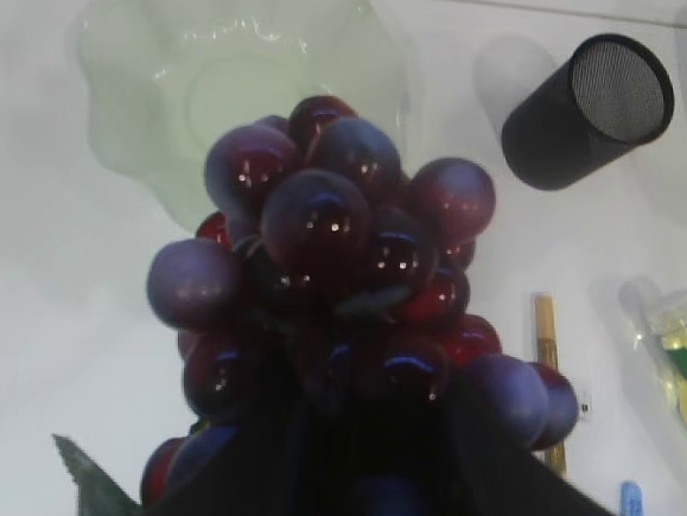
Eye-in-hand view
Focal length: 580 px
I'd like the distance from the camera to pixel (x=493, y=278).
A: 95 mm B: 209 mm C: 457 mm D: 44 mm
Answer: C
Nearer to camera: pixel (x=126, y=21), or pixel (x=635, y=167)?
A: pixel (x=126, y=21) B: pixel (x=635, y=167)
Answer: A
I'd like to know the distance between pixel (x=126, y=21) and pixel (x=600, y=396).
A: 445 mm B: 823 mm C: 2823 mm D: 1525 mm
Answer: A
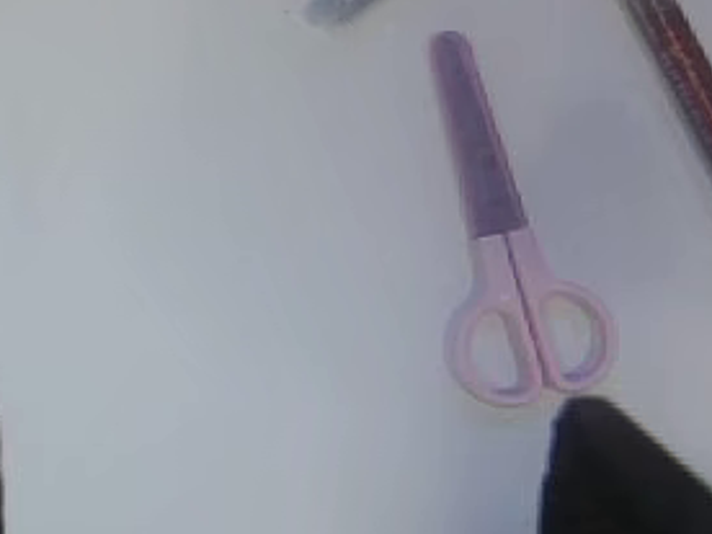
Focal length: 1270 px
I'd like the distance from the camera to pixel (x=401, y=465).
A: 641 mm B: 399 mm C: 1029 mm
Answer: B
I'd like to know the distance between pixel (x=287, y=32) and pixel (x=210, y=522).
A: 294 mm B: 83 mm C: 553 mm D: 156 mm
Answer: D
